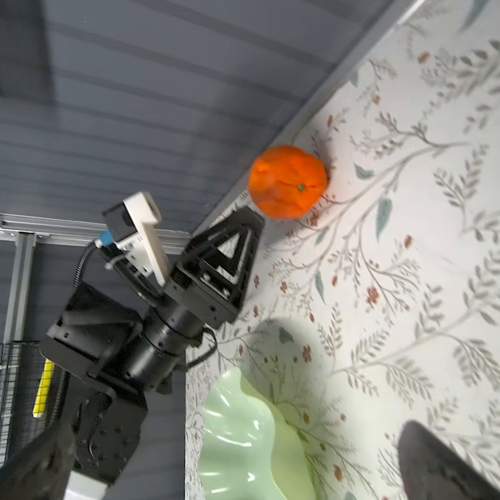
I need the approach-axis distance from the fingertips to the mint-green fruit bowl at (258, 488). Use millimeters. 177
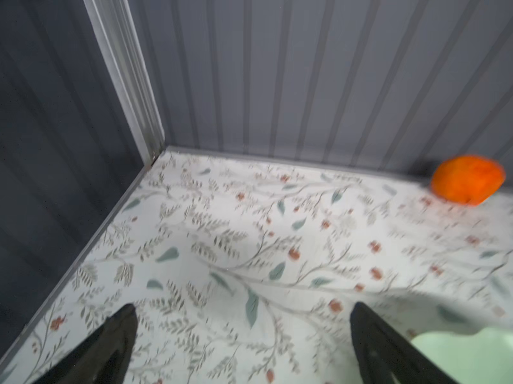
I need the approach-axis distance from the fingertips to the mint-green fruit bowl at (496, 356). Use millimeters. 38
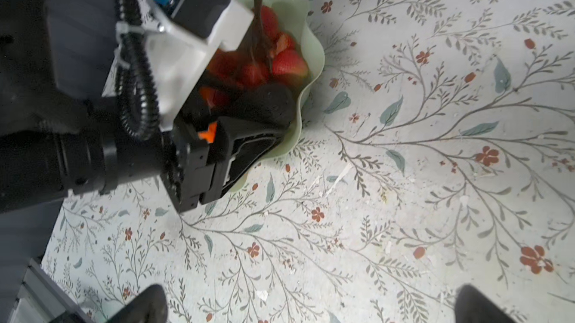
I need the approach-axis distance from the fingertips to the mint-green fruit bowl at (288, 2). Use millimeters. 273
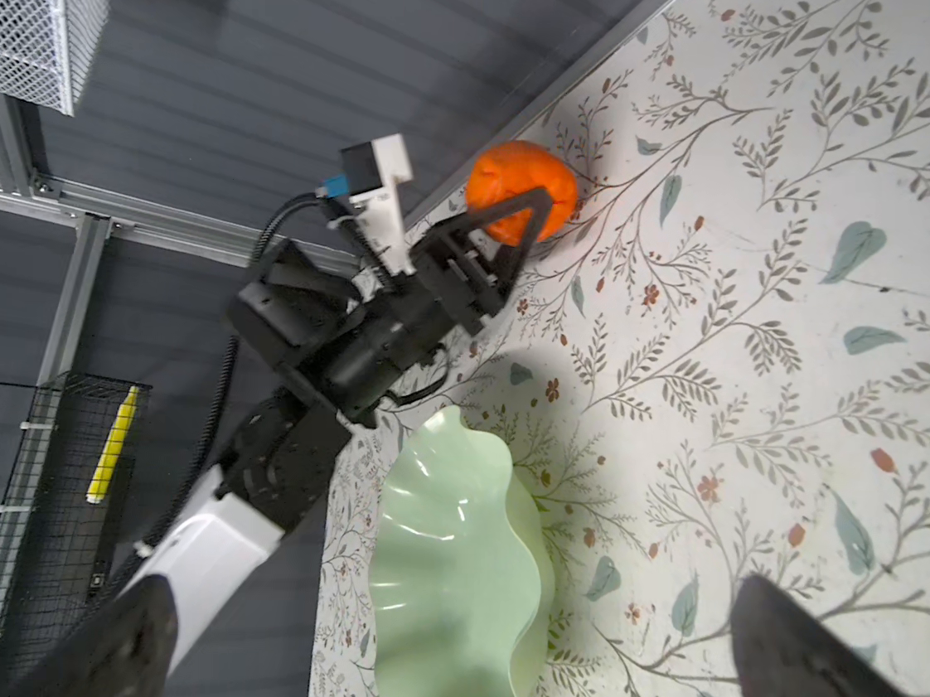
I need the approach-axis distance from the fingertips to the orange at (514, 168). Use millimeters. 321
